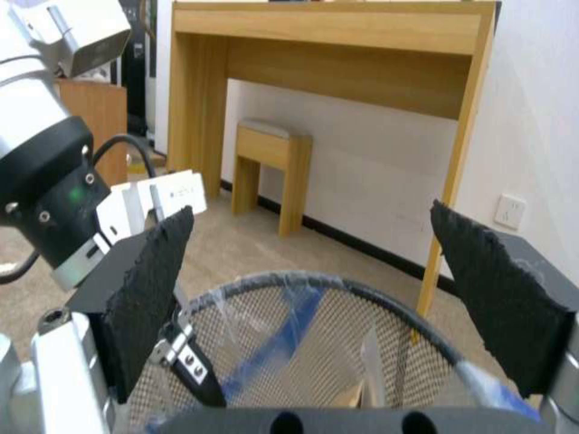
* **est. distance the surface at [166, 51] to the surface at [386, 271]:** 2.0 meters
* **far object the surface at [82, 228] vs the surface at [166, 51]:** the surface at [166, 51]
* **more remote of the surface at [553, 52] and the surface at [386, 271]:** the surface at [386, 271]
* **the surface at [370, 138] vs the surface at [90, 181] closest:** the surface at [90, 181]
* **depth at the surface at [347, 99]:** 1.4 meters
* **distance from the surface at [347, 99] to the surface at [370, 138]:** 0.2 meters
